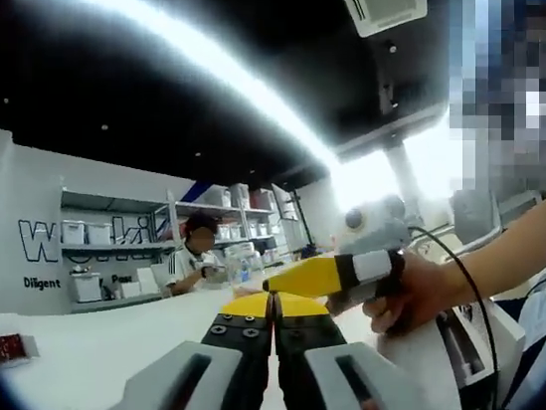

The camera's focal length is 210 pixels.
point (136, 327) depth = 0.43 metres
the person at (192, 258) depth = 1.40 metres
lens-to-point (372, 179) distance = 4.42 metres
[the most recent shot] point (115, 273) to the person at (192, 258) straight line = 1.52 metres
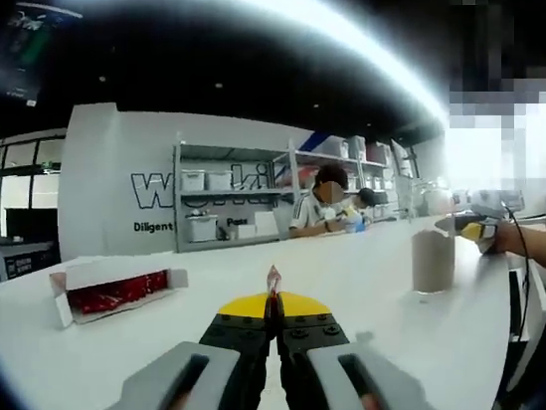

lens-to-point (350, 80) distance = 2.46 metres
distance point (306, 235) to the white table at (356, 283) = 1.09 metres
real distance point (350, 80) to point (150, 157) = 2.94 metres
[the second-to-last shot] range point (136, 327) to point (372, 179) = 4.89 metres
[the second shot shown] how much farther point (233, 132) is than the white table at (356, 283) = 2.72 metres
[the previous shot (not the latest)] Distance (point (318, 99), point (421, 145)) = 3.07 metres
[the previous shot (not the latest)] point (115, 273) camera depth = 1.92 metres
